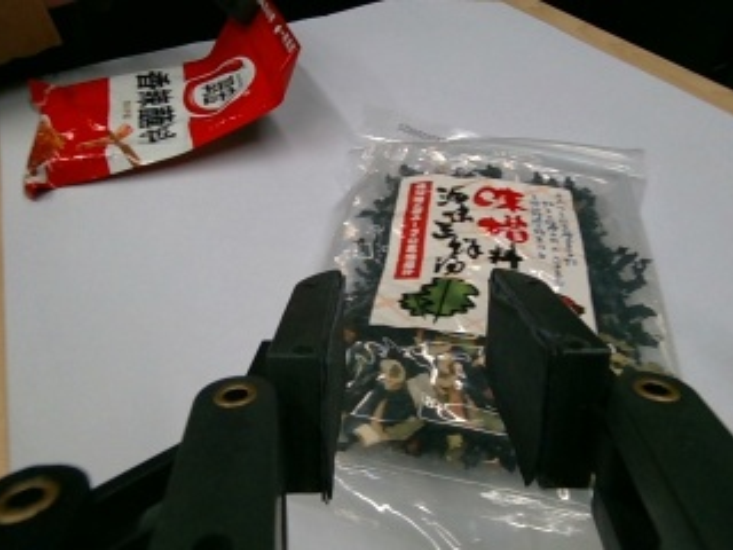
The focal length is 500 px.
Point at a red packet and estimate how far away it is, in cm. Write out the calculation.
Location: (124, 120)
Edge pixels: (33, 143), (299, 49)
Span in pixels = sqrt((299 - 33)**2 + (143 - 49)**2) = 282 px
Physical span ~ 20.2 cm
Depth = focal length * physical span / span in pixels = 500 * 20.2 / 282 = 35.8 cm
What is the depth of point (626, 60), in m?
0.47
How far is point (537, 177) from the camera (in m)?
0.31
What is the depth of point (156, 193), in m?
0.33
